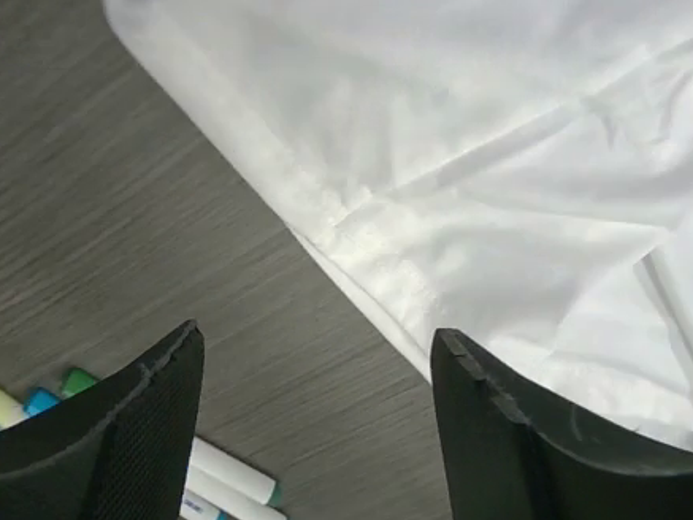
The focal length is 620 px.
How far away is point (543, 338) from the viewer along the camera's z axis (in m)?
0.237

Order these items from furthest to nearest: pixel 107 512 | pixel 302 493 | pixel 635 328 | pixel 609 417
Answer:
pixel 302 493 → pixel 609 417 → pixel 635 328 → pixel 107 512

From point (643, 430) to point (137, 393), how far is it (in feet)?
0.927

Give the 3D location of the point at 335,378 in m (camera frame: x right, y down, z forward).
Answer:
(-0.005, 0.053, 0.281)

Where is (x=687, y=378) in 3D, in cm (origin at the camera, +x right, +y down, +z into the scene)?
(15.8, 5.5, 28.9)

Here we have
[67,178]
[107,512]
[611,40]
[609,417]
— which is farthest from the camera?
[609,417]

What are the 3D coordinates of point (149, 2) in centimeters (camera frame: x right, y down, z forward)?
(-6.1, -7.9, 18.9)

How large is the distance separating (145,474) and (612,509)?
0.071m

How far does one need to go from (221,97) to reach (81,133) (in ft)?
0.168

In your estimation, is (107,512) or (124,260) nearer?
(107,512)

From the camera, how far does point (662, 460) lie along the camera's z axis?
68 mm

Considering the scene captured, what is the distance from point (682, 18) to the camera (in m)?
0.197

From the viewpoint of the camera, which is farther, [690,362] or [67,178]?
[690,362]

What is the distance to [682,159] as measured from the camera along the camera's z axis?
204 millimetres

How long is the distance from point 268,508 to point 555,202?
21.6 cm

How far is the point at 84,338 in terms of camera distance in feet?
0.867

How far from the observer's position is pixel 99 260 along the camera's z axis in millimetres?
242

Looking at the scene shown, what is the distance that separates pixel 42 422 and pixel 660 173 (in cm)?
19.6

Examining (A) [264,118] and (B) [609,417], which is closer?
(A) [264,118]

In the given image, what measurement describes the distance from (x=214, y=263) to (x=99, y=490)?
0.170m

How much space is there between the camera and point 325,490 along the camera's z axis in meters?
0.327

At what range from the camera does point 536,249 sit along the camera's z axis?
0.774 ft

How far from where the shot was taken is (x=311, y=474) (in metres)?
0.319
